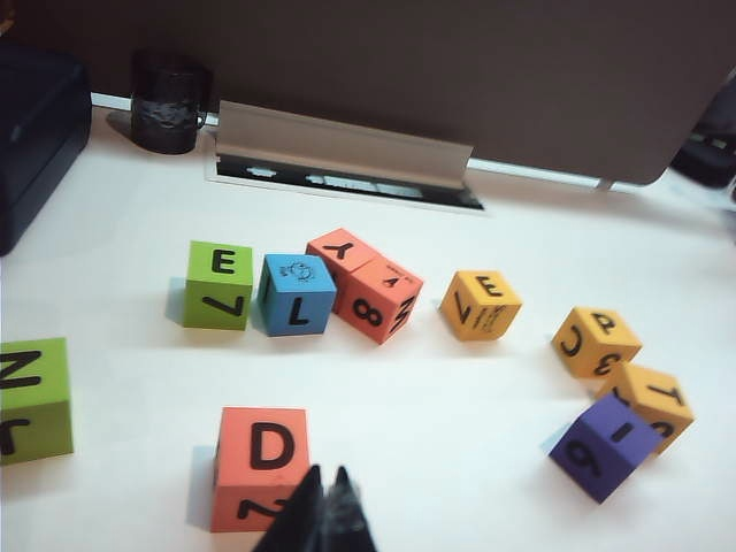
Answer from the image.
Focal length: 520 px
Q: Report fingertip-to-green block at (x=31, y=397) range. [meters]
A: approximately 0.260m
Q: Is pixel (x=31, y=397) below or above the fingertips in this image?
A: above
